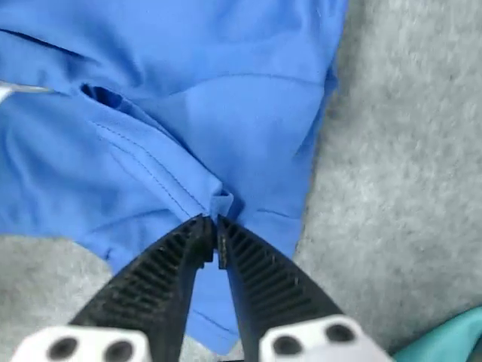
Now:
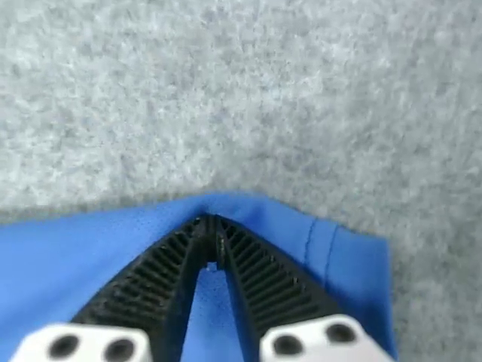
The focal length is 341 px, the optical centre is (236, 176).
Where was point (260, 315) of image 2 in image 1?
on the gripper
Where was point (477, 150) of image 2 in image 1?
out of view
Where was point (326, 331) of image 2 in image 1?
on the gripper
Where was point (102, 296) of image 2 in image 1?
on the gripper
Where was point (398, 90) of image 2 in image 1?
out of view
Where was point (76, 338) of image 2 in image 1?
on the gripper
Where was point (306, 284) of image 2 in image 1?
on the gripper
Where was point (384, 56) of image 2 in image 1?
out of view
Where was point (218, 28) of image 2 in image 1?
out of view
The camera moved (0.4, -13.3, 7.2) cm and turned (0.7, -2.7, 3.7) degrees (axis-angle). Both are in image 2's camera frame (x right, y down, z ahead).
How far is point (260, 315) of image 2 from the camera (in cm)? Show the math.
Match in image 1: it moves with the camera, so can't triangulate
Estimated depth ≈ 8.5 cm
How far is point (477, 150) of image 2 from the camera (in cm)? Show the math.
Match in image 1: out of view, so can't triangulate
Estimated depth ≈ 10.6 cm
